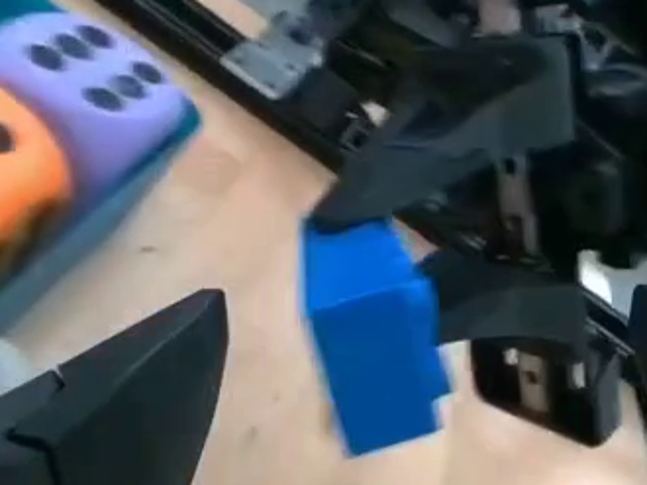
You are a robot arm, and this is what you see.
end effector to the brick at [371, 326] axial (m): 0.01
